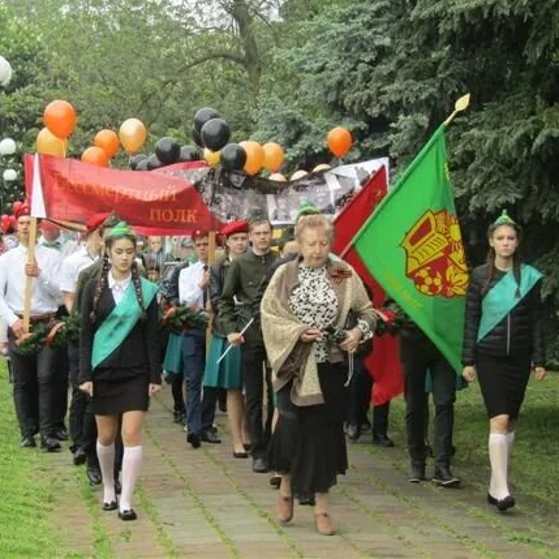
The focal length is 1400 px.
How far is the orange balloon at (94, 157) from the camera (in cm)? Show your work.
Opposite edges: (81, 154), (109, 161)
Actual size ≈ 33.0 cm
Apparent size = √((109 − 81)² + (161 − 154)²) = 29 px
Depth = focal length × actual size ÷ apparent size = 1400 × 33.0 ÷ 29 = 1593.1 cm
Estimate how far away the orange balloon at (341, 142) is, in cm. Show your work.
Opposite edges: (339, 126), (339, 159)
Actual size ≈ 33.0 cm
Apparent size = 159 − 126 = 33 px
Depth = focal length × actual size ÷ apparent size = 1400 × 33.0 ÷ 33 = 1400.0 cm
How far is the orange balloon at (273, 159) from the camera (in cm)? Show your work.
Opposite edges: (273, 142), (273, 172)
Actual size ≈ 34.9 cm
Apparent size = 172 − 142 = 30 px
Depth = focal length × actual size ÷ apparent size = 1400 × 34.9 ÷ 30 = 1628.7 cm
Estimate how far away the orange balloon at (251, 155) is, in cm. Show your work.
Opposite edges: (251, 140), (255, 175)
Actual size ≈ 37.6 cm
Apparent size = √((255 − 251)² + (175 − 140)²) = 35 px
Depth = focal length × actual size ÷ apparent size = 1400 × 37.6 ÷ 35 = 1504.0 cm
